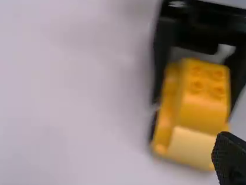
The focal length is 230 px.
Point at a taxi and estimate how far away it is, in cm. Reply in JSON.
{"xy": [202, 101], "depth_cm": 17.1}
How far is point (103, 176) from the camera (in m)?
0.187
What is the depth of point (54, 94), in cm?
23.6
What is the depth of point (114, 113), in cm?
22.3
